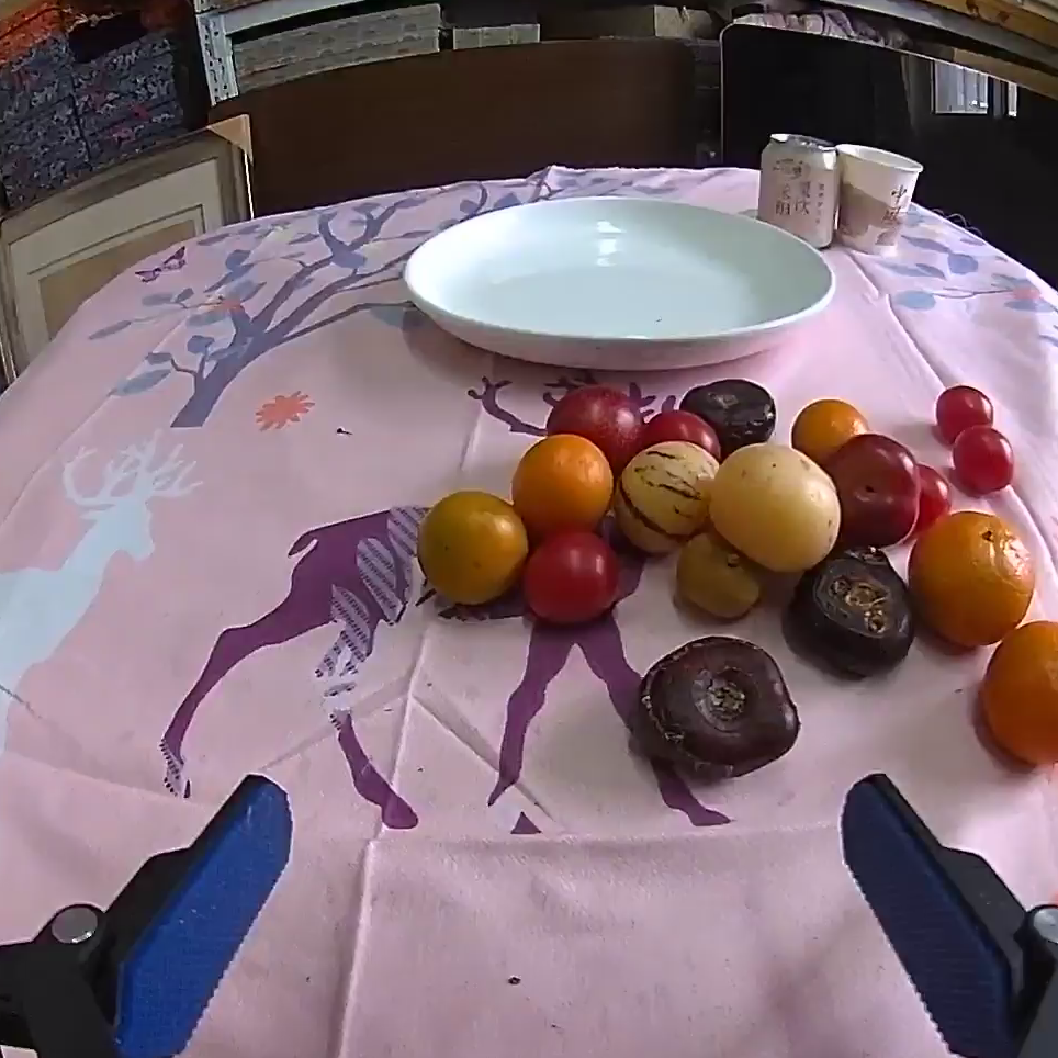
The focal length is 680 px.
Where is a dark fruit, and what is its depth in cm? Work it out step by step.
Pixel: (717, 712)
Endpoints: (638, 742), (783, 680)
Size in pixels = √((783 − 638)² + (742 − 680)²) = 158 px
Real size ≈ 4.4 cm
Depth = focal length × real size ÷ size in pixels = 680 × 4.4 ÷ 158 = 18.9 cm
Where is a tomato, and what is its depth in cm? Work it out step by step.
Pixel: (571, 573)
Endpoints: (522, 578), (618, 578)
Size in pixels = 618 − 522 = 96 px
Real size ≈ 3.0 cm
Depth = focal length × real size ÷ size in pixels = 680 × 3.0 ÷ 96 = 21.2 cm
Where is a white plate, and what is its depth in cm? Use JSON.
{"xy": [552, 281], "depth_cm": 40.4}
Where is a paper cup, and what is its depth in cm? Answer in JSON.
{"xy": [876, 177], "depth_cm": 41.0}
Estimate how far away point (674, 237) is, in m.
0.438
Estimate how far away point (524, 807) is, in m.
0.181
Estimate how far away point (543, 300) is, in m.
0.384
